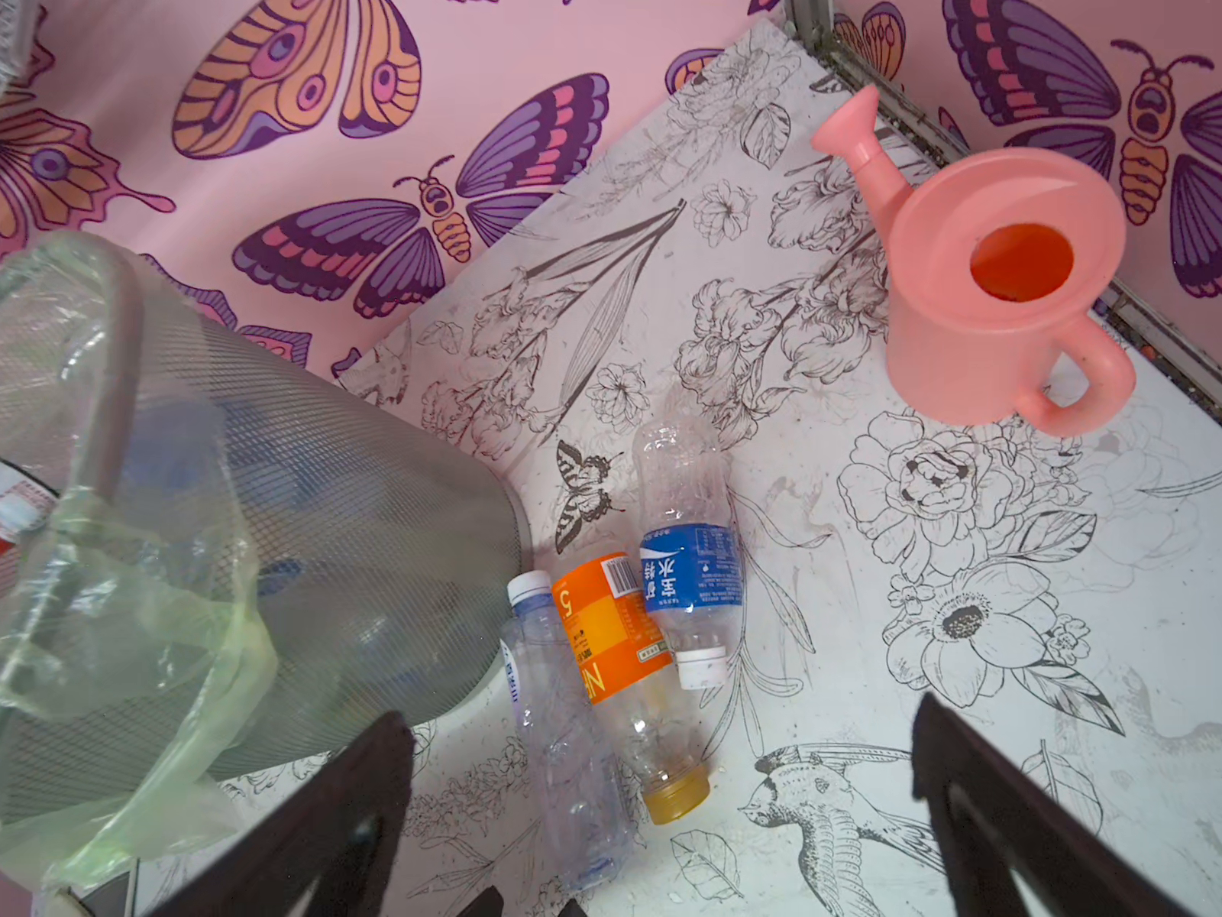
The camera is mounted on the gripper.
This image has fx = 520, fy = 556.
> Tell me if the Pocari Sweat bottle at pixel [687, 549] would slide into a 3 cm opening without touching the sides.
Nope.
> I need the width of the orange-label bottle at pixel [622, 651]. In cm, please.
5.2 cm.
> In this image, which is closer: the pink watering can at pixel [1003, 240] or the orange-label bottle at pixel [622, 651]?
The pink watering can.
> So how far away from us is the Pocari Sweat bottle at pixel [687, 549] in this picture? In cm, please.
31.8 cm.
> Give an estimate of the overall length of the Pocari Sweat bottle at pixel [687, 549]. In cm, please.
20.8 cm.
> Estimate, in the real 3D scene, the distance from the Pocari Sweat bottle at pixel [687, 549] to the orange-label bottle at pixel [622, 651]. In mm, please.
73 mm.
